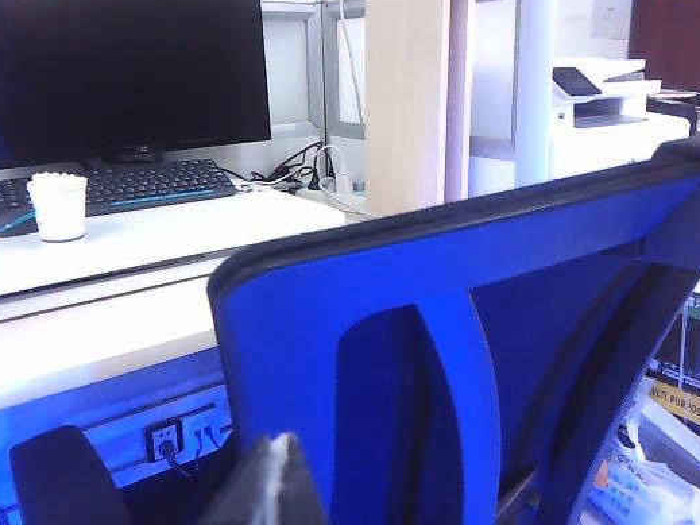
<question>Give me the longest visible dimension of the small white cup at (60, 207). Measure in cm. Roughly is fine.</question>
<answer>10</answer>
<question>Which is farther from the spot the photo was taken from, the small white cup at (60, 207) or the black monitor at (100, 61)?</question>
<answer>black monitor</answer>
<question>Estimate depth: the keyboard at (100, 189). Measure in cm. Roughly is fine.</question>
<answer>112</answer>
